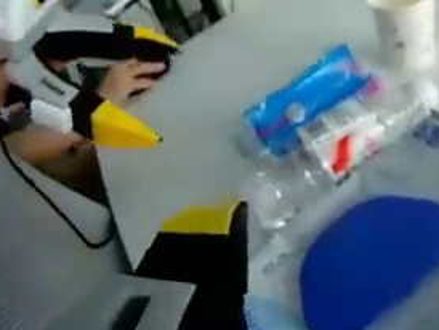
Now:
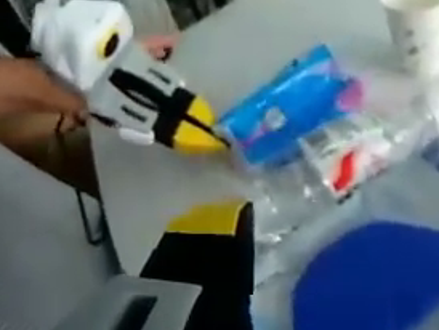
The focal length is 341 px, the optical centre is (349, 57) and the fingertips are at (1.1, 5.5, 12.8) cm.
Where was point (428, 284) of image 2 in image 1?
[428, 251]
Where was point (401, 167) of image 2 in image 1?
[394, 146]
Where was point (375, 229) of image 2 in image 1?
[374, 204]
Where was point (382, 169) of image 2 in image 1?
[376, 149]
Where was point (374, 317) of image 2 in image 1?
[378, 287]
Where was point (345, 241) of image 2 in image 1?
[346, 217]
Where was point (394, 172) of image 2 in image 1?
[388, 151]
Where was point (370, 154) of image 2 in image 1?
[365, 137]
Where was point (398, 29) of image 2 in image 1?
[384, 27]
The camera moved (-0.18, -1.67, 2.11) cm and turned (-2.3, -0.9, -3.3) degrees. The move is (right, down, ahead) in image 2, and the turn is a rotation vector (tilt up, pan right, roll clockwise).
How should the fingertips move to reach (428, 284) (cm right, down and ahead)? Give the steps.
Same point in image 1: (428, 251)
Lens distortion: too large to triangulate
Depth by eye ≈ 15.1 cm
Right of the camera ≈ 4.3 cm
Down from the camera ≈ 12.2 cm
Offset = (right, down, depth) - fingertips = (4.3, 12.2, 15.1) - (1.1, 5.5, 12.8) = (3.2, 6.7, 2.3) cm
Between the fingers? no
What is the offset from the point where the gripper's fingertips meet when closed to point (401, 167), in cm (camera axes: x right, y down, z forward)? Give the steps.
Same point in image 1: (394, 146)
Lens distortion: small
Without the rotation = (394, 146) rotated by (2.3, 0.9, 3.3) degrees = (394, 134)
Shift in y = 134 - 167 = -33 px
Pixels from centre = 134 - 57 = 77 px
Depth = (focal length * move down - pixels from centre * move ahead) / shift = (341 * (-1.67) - 77 * 2.11) / (-33) = (-569.47 - 162.47) / (-33) = -731.94 / (-33) = 22.2 cm
Right of the camera ≈ 3.5 cm
Down from the camera ≈ 7.5 cm
Offset = (right, down, depth) - fingertips = (3.5, 7.5, 22.2) - (1.1, 5.5, 12.8) = (2.4, 2.0, 9.4) cm
Between the fingers? no
